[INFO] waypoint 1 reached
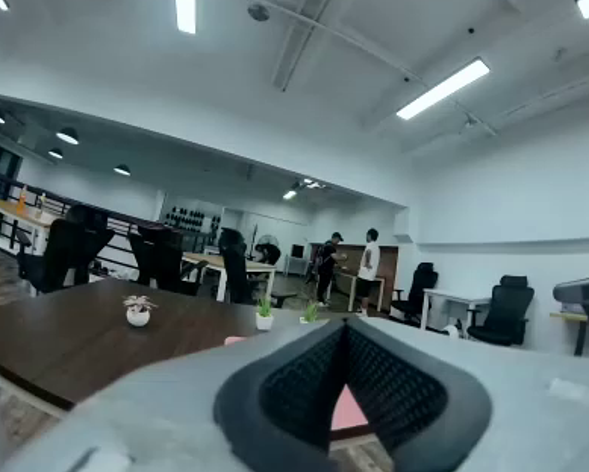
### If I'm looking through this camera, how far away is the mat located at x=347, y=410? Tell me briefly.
Close to 38 cm.

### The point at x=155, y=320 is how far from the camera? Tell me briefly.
The depth is 66 cm.

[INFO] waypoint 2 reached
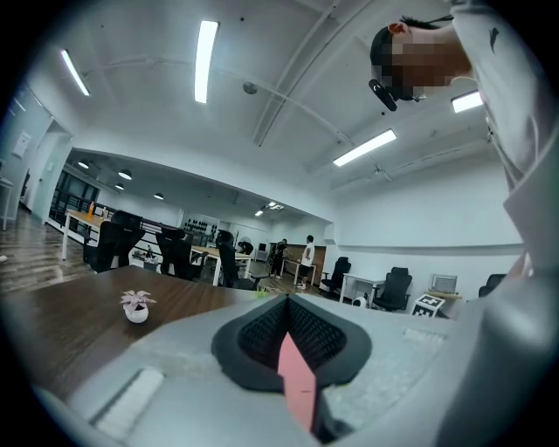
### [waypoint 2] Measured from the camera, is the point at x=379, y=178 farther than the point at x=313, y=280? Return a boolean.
False

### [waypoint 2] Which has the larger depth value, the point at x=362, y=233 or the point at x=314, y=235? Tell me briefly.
The point at x=314, y=235, it's more distant.

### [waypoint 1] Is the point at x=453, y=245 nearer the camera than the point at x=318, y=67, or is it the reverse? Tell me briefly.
Going with the point at x=318, y=67.

